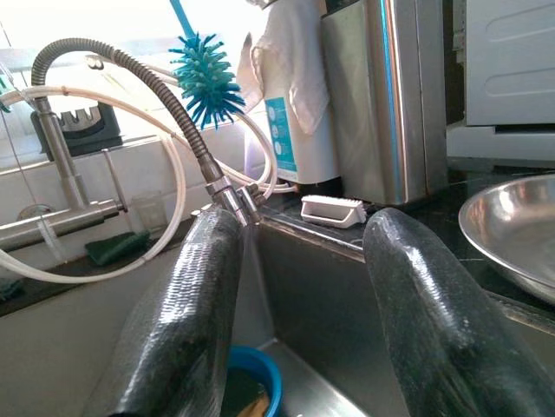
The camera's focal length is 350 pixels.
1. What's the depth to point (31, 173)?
Looks like 40.5 cm.
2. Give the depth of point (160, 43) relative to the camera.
Around 48.6 cm.
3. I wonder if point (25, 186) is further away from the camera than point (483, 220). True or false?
True
